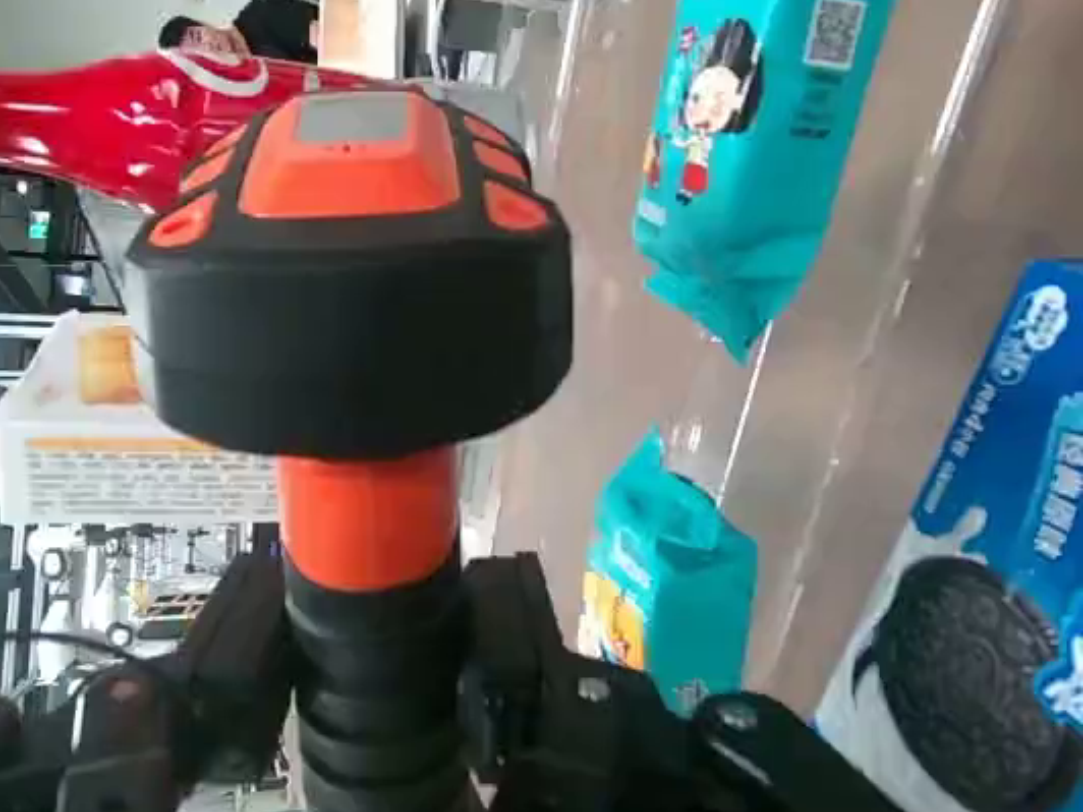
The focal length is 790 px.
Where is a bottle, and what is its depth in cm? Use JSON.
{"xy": [117, 127], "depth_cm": 22.4}
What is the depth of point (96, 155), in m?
0.227
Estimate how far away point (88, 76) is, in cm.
22.6
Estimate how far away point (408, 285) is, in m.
0.082
